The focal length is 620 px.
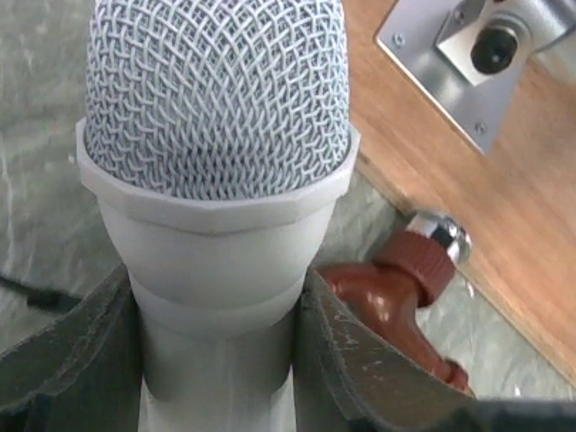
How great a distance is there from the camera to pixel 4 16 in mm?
244

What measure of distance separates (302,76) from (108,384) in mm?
55

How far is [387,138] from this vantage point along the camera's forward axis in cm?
33.5

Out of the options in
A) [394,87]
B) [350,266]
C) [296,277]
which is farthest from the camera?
[394,87]

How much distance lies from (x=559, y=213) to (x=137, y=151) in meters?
0.38

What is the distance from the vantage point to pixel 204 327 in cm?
11.0

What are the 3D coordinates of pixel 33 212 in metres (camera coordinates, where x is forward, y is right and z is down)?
(0.235, -0.100, -0.001)

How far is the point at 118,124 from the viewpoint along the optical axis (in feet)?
0.29

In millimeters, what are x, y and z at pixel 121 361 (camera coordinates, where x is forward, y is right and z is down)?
(103, -28, 25)

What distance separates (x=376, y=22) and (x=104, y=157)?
0.29 m

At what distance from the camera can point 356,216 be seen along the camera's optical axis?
328mm

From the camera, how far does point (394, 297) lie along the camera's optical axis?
0.979ft

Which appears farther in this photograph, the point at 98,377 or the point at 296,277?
the point at 296,277

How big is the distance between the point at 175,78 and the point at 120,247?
32 mm

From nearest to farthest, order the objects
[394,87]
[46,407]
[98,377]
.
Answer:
1. [46,407]
2. [98,377]
3. [394,87]

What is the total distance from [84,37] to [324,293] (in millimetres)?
195

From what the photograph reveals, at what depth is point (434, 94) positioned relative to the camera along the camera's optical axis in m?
0.36

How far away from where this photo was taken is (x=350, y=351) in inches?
3.64

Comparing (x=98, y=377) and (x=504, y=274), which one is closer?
(x=98, y=377)

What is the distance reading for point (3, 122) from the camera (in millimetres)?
236

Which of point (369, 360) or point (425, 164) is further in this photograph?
point (425, 164)

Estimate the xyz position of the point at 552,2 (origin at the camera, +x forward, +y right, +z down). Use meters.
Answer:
(0.326, 0.138, -0.112)

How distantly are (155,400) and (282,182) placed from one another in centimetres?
6.6
